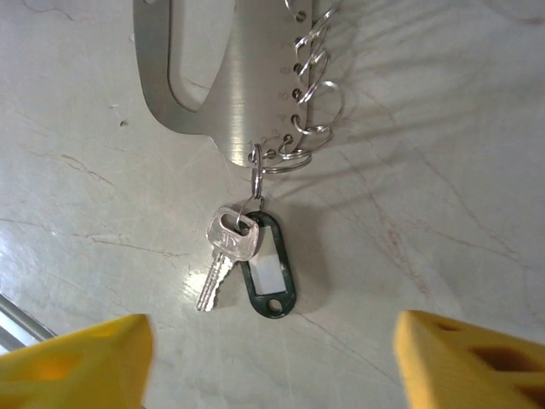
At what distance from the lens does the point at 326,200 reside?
0.142 m

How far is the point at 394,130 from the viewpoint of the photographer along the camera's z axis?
0.133 metres

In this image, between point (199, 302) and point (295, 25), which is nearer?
point (295, 25)

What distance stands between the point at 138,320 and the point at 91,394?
0.023 metres

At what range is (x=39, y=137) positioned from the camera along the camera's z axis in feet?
0.568

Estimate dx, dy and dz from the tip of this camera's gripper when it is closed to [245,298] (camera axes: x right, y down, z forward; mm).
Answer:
(-12, 8, 62)

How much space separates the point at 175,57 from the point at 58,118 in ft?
0.234

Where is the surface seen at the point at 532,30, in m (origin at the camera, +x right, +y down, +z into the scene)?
(0.095, -0.063, 0.119)

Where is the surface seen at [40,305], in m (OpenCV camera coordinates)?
(-0.126, 0.055, 0.184)

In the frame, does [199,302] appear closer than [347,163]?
No

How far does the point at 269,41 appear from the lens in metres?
0.141

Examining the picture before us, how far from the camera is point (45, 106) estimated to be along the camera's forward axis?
17.0cm

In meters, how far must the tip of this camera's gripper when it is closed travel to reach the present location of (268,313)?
0.060

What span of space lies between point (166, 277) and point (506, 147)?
6.12 inches

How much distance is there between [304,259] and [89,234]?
0.111m

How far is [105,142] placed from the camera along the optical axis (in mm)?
164

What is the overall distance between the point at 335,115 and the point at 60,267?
161mm

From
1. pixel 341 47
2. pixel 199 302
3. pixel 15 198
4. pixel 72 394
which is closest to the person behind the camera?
pixel 72 394

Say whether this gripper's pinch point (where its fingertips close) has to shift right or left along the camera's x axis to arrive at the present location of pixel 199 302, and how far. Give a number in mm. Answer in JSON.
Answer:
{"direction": "left", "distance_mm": 35}

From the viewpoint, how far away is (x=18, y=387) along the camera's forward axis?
6.0 centimetres

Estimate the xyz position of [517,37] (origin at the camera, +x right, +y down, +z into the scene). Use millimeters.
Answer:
(90, -61, 120)

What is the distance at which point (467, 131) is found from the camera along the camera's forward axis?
0.127 metres

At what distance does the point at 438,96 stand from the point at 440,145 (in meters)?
0.019

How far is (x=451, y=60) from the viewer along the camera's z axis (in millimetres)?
126

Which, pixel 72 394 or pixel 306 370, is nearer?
pixel 72 394

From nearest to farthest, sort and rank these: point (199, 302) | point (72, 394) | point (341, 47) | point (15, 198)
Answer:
point (72, 394) < point (341, 47) < point (199, 302) < point (15, 198)

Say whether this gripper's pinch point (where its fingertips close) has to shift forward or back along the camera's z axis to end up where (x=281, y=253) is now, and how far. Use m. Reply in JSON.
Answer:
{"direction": "forward", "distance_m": 0.055}
